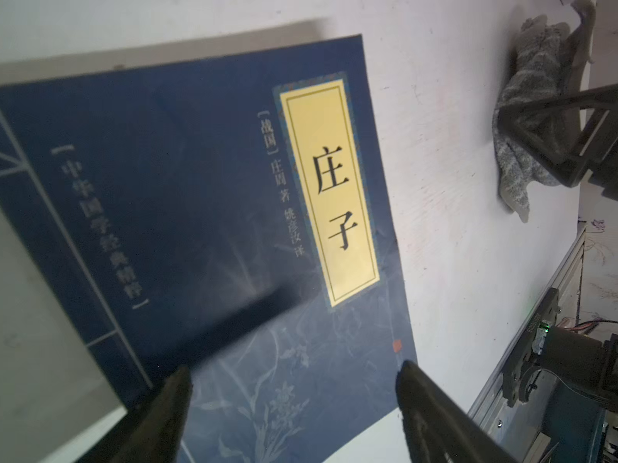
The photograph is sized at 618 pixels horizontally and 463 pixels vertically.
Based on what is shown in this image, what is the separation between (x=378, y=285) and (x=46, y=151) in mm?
134

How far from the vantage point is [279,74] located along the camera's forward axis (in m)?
0.092

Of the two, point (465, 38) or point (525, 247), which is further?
point (525, 247)

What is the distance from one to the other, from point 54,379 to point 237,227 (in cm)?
7.2

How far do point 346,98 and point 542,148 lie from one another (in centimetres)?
20.9

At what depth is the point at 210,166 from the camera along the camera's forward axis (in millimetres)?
83

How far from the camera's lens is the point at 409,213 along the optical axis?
0.180 metres

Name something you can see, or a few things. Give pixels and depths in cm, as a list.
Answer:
- cloth (527, 120): 22.7 cm

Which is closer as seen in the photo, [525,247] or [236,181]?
[236,181]

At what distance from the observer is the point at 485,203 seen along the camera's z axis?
255 mm

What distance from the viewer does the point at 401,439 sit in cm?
22.0

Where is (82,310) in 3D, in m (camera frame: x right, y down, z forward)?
(-0.064, 0.021, 0.069)

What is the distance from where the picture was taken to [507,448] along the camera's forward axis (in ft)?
1.354

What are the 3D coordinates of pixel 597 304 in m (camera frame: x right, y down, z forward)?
(0.639, 0.151, 0.615)

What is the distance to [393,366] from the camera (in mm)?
152

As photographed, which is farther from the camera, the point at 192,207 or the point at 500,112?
the point at 500,112

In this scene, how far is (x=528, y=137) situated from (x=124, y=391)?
30.7 centimetres

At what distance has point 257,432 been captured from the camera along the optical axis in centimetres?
10.9
